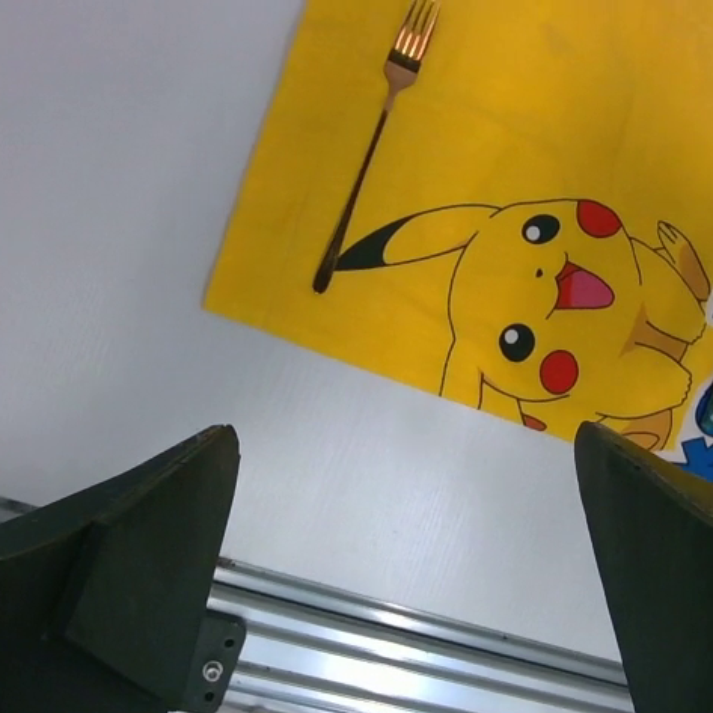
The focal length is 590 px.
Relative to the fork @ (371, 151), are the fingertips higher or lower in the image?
The fingertips are lower in the image.

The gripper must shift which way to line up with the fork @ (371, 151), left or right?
Easy: left.

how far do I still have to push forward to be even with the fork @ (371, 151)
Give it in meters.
Roughly 0.296 meters ahead of the tips.

